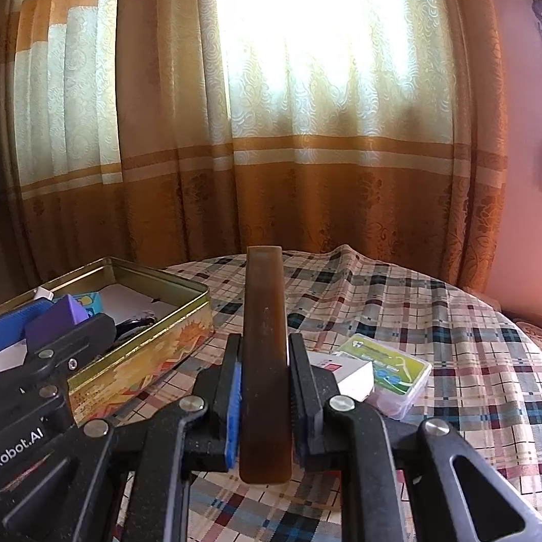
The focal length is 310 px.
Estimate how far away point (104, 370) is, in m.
0.201
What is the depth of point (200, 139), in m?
0.763
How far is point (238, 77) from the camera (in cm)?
64.1
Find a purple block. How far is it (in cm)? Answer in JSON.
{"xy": [67, 312], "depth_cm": 14.2}
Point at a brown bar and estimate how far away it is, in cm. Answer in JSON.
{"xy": [265, 459], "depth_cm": 8.3}
